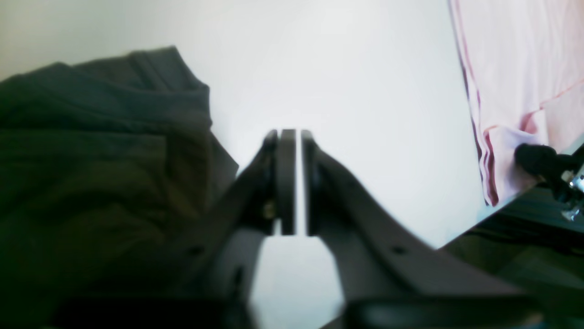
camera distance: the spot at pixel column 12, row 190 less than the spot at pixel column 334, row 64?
Yes

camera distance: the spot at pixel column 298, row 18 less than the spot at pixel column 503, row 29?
Yes

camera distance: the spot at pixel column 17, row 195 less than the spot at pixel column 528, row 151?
Yes

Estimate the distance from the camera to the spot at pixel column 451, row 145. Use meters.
0.312 m

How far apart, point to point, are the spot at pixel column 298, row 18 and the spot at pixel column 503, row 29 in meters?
0.329 m

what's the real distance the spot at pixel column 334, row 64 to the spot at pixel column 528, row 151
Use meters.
0.351 m

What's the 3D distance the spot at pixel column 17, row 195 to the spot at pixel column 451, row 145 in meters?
0.396 m

